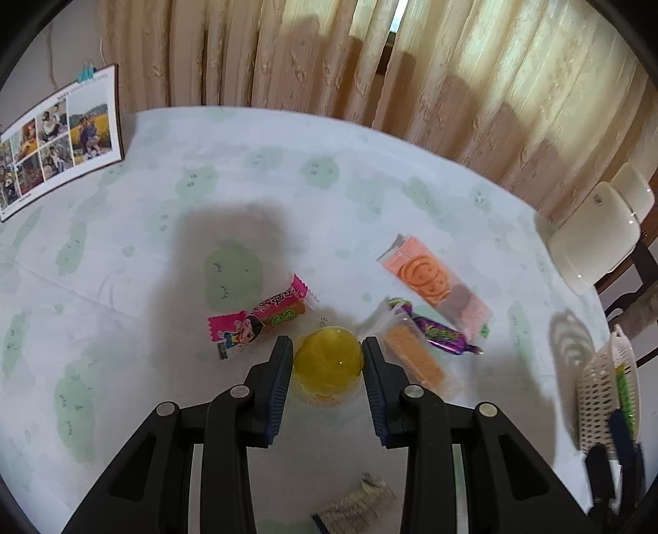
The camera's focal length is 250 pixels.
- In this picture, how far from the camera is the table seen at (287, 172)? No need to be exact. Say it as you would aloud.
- Two hundred fifty-three millimetres
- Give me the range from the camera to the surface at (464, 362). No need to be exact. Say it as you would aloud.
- One hundred seventy-three millimetres
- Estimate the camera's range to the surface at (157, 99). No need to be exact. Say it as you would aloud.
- Five hundred forty-nine millimetres
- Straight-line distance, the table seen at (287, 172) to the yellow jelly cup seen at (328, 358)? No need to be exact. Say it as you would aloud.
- Two hundred sixteen millimetres
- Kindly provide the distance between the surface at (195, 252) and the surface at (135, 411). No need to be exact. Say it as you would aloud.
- One hundred twenty-six millimetres
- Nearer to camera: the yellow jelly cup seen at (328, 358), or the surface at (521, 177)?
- The yellow jelly cup seen at (328, 358)
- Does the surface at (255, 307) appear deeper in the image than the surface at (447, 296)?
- Nope
